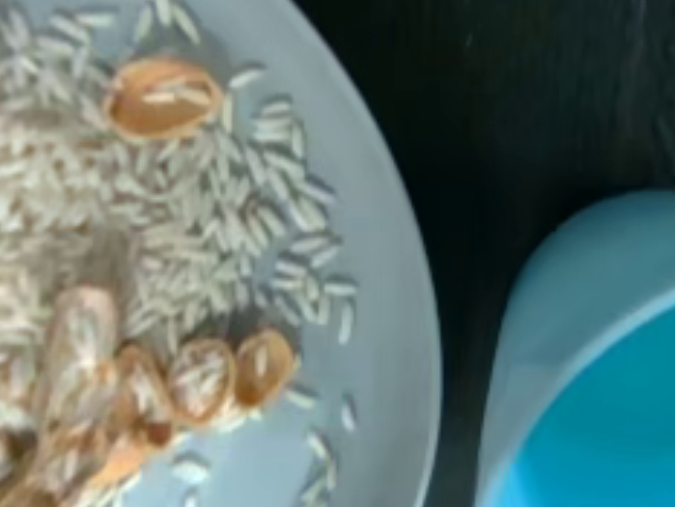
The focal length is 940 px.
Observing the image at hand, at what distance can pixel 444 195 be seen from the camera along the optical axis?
0.573ft

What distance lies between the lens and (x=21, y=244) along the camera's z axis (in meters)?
0.171

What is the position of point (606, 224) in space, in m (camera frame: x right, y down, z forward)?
(0.045, -0.005, 0.153)

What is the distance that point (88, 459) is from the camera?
181 mm

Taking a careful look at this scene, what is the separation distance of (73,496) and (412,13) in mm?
106

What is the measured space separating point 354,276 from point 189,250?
0.093 feet

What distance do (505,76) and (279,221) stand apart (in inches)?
1.87

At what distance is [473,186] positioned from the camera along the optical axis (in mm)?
174

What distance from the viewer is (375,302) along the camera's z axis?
173 mm

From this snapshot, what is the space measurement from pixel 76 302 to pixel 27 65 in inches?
1.55

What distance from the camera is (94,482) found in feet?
0.599

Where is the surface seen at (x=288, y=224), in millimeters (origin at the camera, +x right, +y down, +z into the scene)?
(-8, -5, 173)

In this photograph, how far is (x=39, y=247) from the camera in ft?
0.561

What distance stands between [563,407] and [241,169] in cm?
7.5

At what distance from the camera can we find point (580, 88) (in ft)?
0.549

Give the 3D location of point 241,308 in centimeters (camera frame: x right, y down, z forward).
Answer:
(-1.6, 1.0, 17.7)

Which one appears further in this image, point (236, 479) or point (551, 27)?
point (236, 479)

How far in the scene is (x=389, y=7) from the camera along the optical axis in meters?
0.167

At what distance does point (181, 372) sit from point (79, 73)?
5.3 centimetres

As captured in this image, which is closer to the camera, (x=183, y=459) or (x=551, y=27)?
(x=551, y=27)
